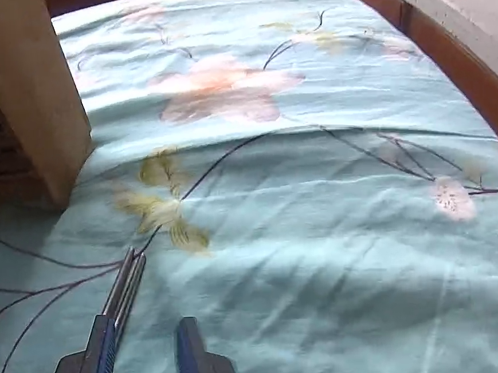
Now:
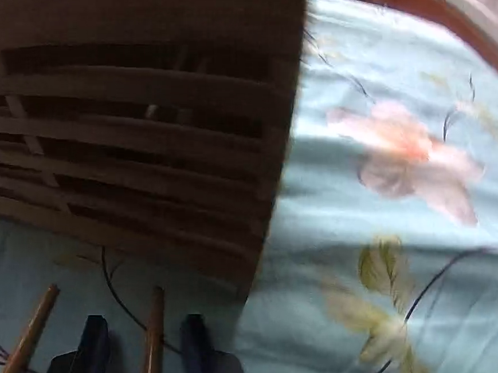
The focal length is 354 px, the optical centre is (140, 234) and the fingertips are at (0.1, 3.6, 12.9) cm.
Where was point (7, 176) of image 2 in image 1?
out of view
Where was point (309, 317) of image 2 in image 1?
[101, 213]
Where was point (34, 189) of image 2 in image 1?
out of view
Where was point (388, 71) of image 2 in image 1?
[226, 33]
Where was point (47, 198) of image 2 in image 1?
out of view
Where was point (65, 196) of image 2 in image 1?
out of view
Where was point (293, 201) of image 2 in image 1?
[105, 147]
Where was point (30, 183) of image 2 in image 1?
out of view
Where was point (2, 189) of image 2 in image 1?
out of view
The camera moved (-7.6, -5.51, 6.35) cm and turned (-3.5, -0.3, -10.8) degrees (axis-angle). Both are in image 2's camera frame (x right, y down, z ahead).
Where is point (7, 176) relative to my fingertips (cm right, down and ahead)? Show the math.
Match in image 1: out of view, so can't triangulate
Estimated depth ≈ 12.1 cm
Right of the camera ≈ -4.8 cm
Down from the camera ≈ -2.1 cm
From the fingertips = (right, down, depth) − fingertips = (-4.8, -2.1, 12.1) − (0.1, 3.6, 12.9) = (-4.9, -5.7, -0.8) cm
Between the fingers? no
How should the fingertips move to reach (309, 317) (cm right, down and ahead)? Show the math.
Match in image 1: (101, 213)
Lens distortion: too large to triangulate
Estimated depth ≈ 11.3 cm
Right of the camera ≈ 6.0 cm
Down from the camera ≈ 3.0 cm
From the fingertips = (right, down, depth) − fingertips = (6.0, 3.0, 11.3) − (0.1, 3.6, 12.9) = (5.9, -0.6, -1.6) cm
Between the fingers? no
